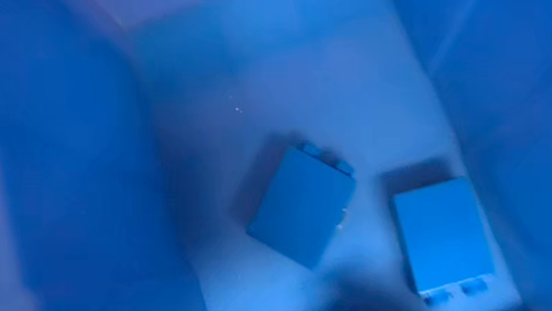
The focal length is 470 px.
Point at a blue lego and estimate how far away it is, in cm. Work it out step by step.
Position in the image: (307, 196)
Edges: (269, 186), (340, 222)
Size in pixels = sqrt((340 - 269)^2 + (222 - 186)^2) = 80 px
Real size: about 3.2 cm
Depth = focal length * real size / size in pixels = 470 * 3.2 / 80 = 18.8 cm
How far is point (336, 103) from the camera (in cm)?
21.4
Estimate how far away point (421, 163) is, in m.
0.208
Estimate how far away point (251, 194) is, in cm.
20.7
